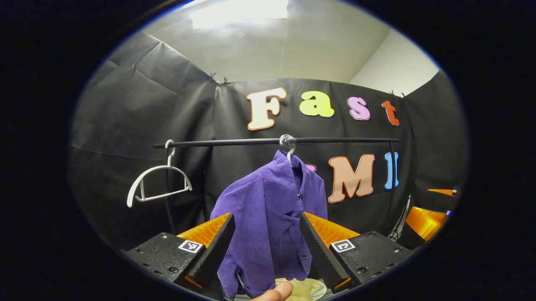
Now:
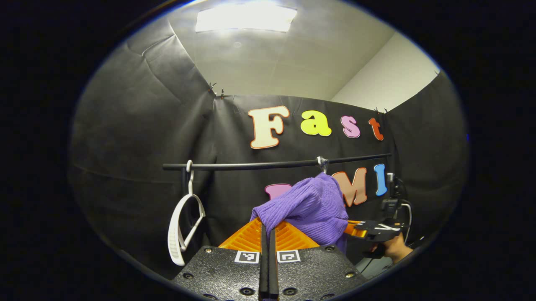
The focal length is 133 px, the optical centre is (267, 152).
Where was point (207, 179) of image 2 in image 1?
[204, 158]
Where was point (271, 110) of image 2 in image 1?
[269, 92]
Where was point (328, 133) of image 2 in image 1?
[330, 113]
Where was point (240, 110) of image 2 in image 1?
[240, 94]
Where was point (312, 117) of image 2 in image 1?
[313, 97]
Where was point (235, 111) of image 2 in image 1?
[236, 96]
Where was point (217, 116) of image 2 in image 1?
[219, 102]
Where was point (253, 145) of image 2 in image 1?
[249, 127]
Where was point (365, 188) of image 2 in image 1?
[372, 178]
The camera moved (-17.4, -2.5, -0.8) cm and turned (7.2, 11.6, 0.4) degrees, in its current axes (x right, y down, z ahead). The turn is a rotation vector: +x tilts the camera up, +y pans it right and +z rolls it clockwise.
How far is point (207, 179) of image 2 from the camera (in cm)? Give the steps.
In image 1: (204, 158)
Lens distortion: too large to triangulate
Depth ~ 56.9 cm
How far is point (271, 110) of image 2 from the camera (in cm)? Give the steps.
In image 1: (269, 92)
Lens distortion: too large to triangulate
Depth ~ 80.3 cm
